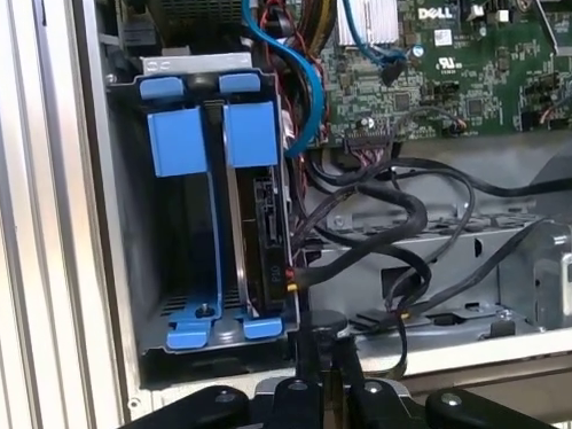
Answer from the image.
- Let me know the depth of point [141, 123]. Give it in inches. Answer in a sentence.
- In camera coordinates, point [141, 123] has a depth of 9.0 in.
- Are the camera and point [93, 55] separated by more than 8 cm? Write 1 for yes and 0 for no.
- 1
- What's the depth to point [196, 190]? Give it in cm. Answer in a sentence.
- The camera sees point [196, 190] at a depth of 33.1 cm.
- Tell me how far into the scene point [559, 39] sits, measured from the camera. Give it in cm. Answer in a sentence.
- The estimated depth of point [559, 39] from the camera is 35.2 cm.
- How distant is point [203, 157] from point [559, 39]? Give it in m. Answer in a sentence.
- Taking depth into account, point [559, 39] and point [203, 157] are 0.318 m apart.
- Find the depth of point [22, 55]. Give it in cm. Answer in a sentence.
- From the lens, point [22, 55] is about 31.7 cm away.
